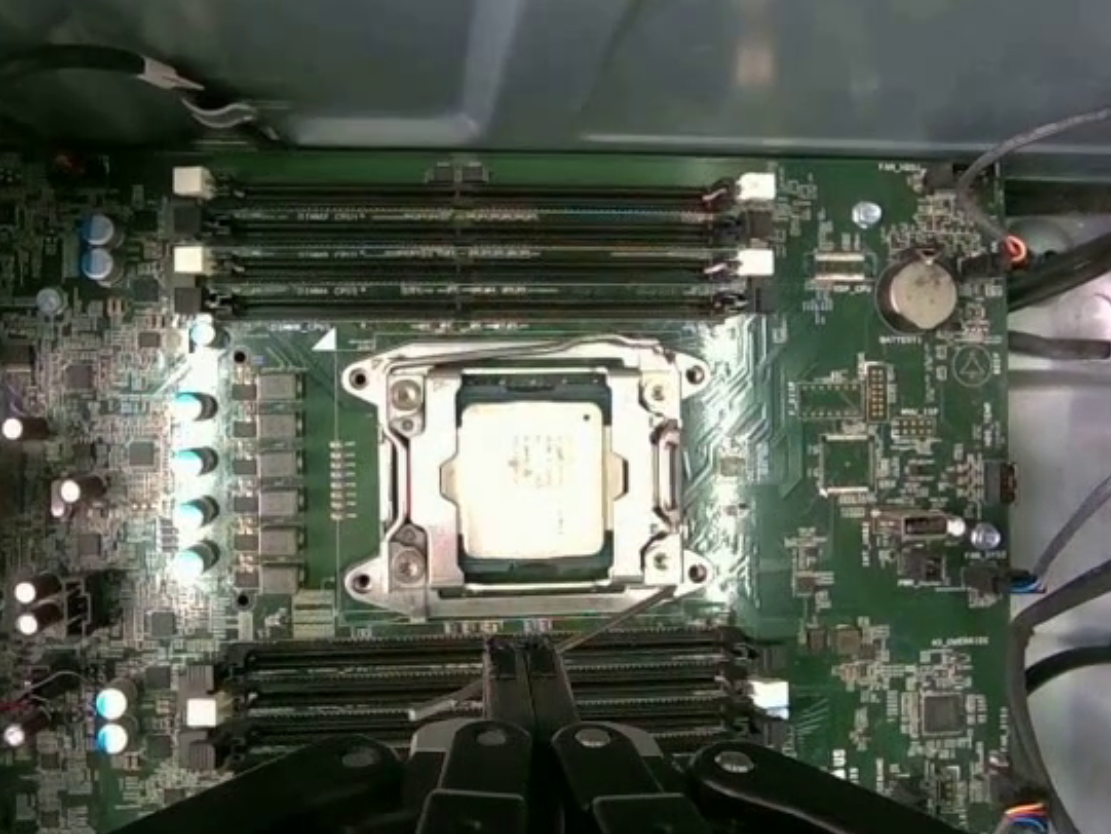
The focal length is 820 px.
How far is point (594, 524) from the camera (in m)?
0.224
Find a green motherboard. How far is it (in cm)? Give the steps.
Pixel: (832, 469)
Edge pixels: (21, 507), (1005, 507)
Apparent size = 1005 - 21 = 984 px
Actual size ≈ 28.2 cm
Depth = focal length · actual size / apparent size = 820 · 28.2 / 984 = 23.5 cm
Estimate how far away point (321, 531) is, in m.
0.225
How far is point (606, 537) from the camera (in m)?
0.225
